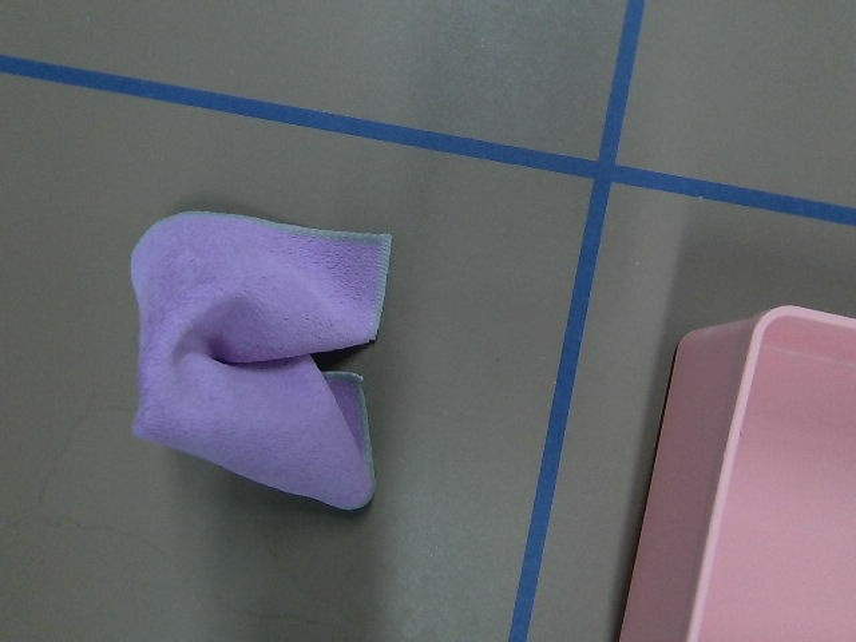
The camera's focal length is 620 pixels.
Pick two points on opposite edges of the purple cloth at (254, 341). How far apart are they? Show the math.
Actual span ≈ 13.8 cm
Endpoints: (245, 475), (263, 220)
Span in pixels = sqrt((263 - 245)^2 + (475 - 220)^2) = 256 px
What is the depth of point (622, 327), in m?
0.359
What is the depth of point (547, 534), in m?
0.357
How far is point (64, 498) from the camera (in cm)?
36.3
